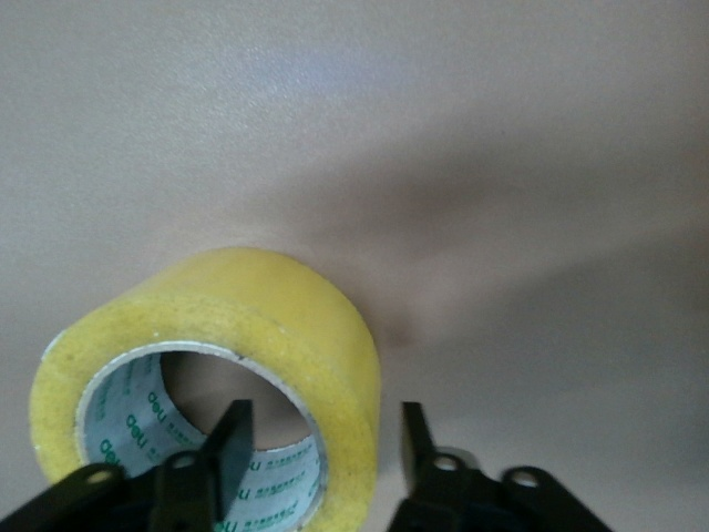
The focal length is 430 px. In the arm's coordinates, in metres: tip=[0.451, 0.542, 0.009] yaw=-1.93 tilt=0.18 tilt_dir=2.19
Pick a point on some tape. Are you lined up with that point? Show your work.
Tape: at (255, 309)
Going straight down, the gripper lands at: (329, 423)
Error right in the picture ≈ -0.014 m
Error up in the picture ≈ 0.058 m
Picture right, in the arm's axes = (cos(yaw), sin(yaw)) = (cos(-1.93), sin(-1.93)) = (-0.352, -0.936)
Picture up, in the arm's axes = (-sin(yaw), cos(yaw)) = (0.936, -0.352)
Move = error right · picture right + error up · picture up = -0.014 · (-0.352, -0.936) + 0.058 · (0.936, -0.352) = (0.059, -0.007) m
Goal = tip + move = (0.451, 0.542) + (0.059, -0.007) = (0.510, 0.535) m
Distance to move = √(0.059² + (-0.007)²) = 0.059 m
Lined up (within 0.02 m)? 0.059 ≥ 0.02, so no
